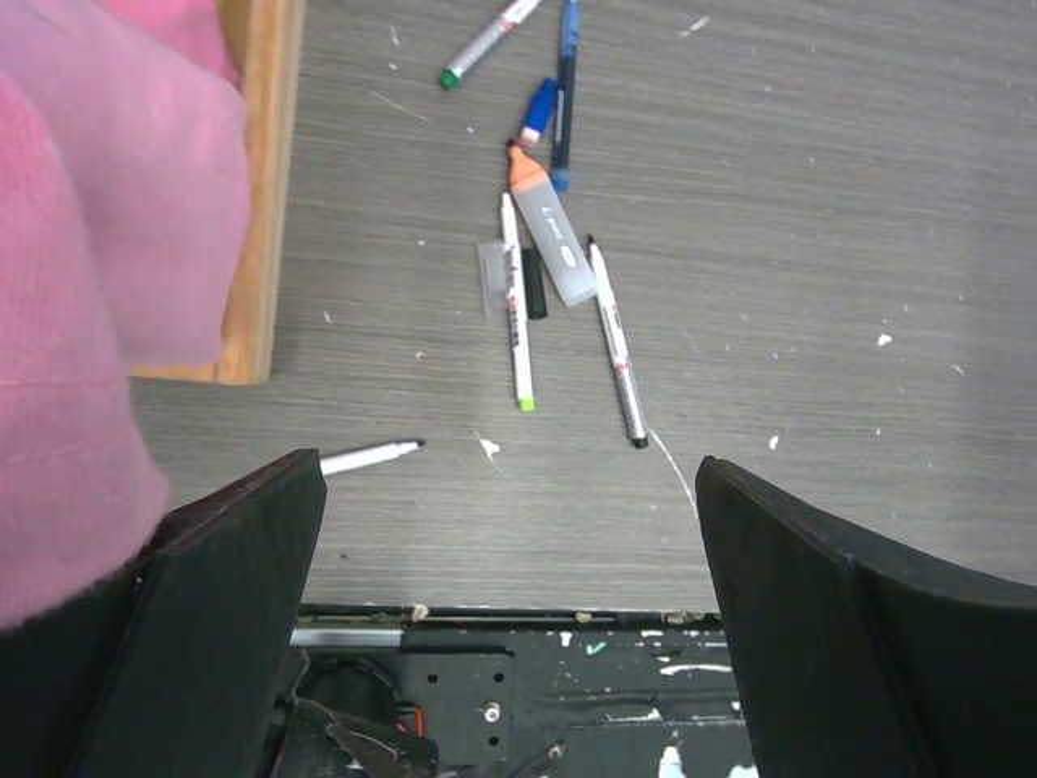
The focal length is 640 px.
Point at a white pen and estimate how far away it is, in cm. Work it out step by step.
Location: (606, 299)
Edges: (591, 236), (641, 448)
Size in pixels = √((641 - 591)² + (448 - 236)²) = 218 px
Actual size ≈ 13.3 cm
Distance from the camera = focal length × actual size / size in pixels = 640 × 13.3 / 218 = 39.0 cm
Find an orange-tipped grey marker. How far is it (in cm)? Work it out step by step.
Location: (538, 201)
Edges: (509, 141), (584, 300)
Size in pixels = √((584 - 509)² + (300 - 141)²) = 176 px
Actual size ≈ 10.2 cm
Distance from the camera = focal length × actual size / size in pixels = 640 × 10.2 / 176 = 37.1 cm
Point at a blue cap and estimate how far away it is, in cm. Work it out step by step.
Location: (541, 106)
Edges: (529, 145), (551, 77)
Size in pixels = √((551 - 529)² + (145 - 77)²) = 71 px
Actual size ≈ 4.3 cm
Distance from the camera = focal length × actual size / size in pixels = 640 × 4.3 / 71 = 38.8 cm
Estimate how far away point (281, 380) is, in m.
0.36
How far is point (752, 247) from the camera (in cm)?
40.9
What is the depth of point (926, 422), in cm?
44.1
